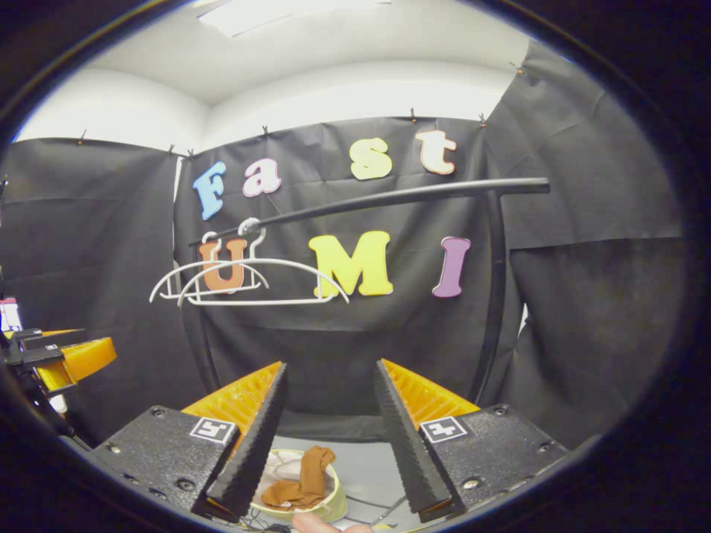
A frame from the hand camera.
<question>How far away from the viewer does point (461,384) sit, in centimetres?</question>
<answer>about 98.9cm</answer>
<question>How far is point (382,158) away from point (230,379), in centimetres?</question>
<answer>about 142.9cm</answer>
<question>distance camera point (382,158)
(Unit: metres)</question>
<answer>about 0.961m</answer>
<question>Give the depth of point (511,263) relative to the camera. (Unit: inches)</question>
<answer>about 36.5in</answer>
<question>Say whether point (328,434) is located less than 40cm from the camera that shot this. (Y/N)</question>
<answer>N</answer>
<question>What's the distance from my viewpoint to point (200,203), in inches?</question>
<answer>about 36.3in</answer>
